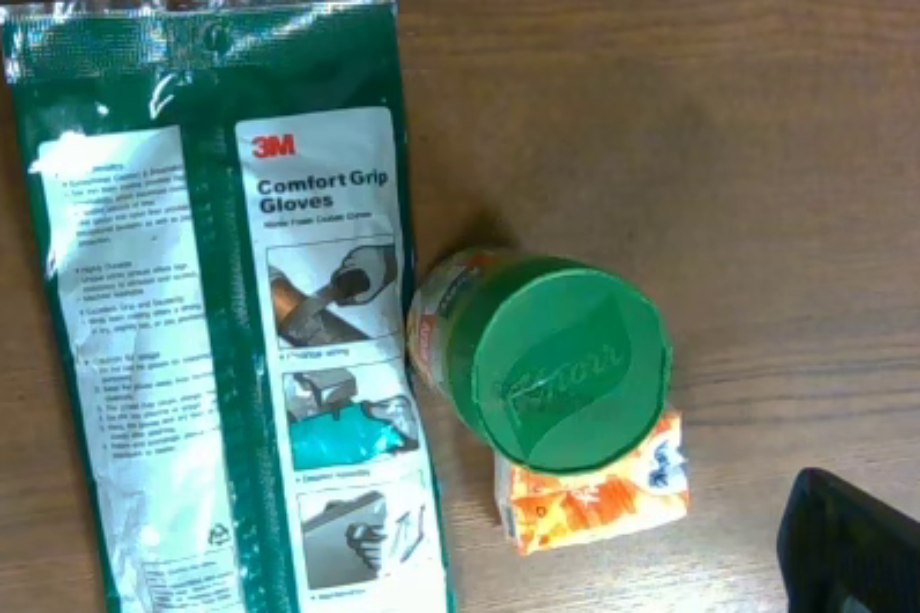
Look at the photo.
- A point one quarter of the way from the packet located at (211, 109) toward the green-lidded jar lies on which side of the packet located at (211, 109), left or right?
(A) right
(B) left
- A
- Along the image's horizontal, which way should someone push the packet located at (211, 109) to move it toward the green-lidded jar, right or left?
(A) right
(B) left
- A
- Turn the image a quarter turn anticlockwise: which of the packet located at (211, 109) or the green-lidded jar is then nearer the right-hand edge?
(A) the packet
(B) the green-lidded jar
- B
